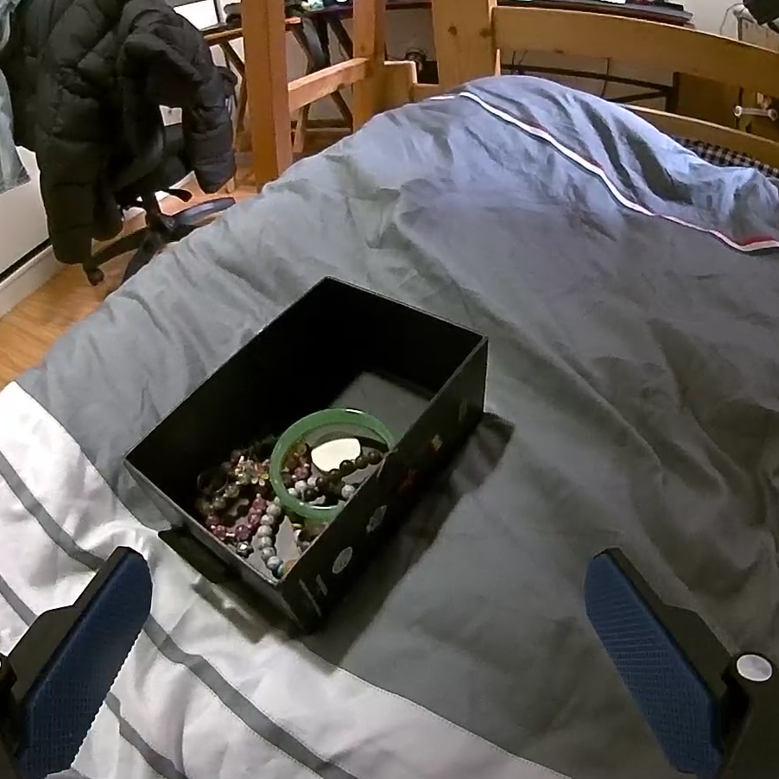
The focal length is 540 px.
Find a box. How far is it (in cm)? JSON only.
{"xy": [349, 347], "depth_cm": 36.5}
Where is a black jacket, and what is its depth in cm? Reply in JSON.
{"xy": [99, 51], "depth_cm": 91.3}
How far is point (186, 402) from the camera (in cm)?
28.0
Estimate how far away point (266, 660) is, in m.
0.236
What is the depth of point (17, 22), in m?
0.817
